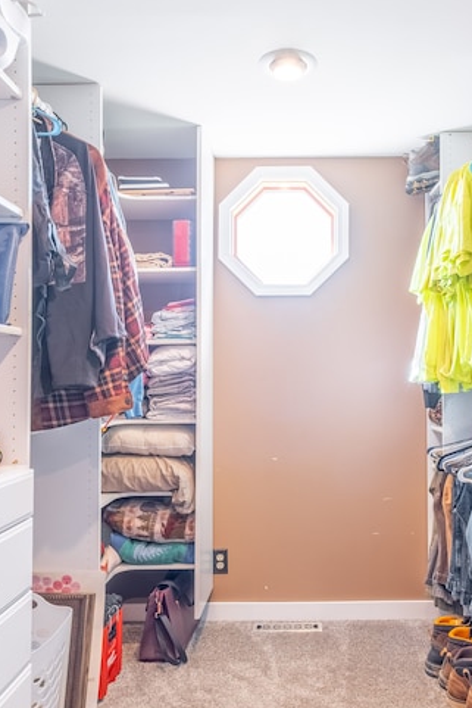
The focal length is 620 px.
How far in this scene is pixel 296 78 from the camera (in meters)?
2.16

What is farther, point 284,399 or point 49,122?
point 284,399

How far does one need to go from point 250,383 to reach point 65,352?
124 cm

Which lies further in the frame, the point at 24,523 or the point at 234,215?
the point at 234,215

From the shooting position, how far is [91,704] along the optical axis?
2.02 meters

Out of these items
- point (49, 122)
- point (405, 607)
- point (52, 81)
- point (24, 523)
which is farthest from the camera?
point (405, 607)

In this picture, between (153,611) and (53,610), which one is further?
(153,611)

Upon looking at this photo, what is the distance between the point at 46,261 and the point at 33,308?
0.14 metres

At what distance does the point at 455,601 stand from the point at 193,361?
1.42 m

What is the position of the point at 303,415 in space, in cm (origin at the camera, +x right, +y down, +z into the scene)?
(33, 29, 290)

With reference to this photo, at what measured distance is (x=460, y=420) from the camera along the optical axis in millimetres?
2515

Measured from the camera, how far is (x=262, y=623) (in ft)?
9.18

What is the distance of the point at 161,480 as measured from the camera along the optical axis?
99.8 inches

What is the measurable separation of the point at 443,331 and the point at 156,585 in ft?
5.36

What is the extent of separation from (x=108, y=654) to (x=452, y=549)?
1.27 meters

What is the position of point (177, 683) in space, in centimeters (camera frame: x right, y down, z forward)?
(-20, 118, 223)

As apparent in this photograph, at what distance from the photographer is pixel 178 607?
2.47 m

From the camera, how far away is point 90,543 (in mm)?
2129

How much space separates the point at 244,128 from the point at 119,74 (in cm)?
61

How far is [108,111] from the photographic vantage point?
2579 millimetres

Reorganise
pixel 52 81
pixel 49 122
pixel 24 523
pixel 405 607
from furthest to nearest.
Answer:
pixel 405 607 > pixel 52 81 > pixel 49 122 > pixel 24 523

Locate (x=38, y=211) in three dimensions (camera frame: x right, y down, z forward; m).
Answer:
(-0.52, -0.38, 1.77)

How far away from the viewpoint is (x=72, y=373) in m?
1.82
